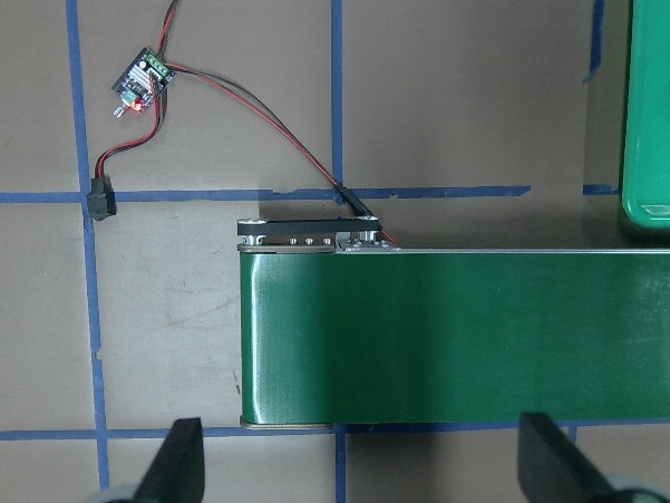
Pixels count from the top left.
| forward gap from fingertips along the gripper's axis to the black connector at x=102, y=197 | 320 millimetres |
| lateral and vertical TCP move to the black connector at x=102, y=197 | Left 211 millimetres and up 62 millimetres |
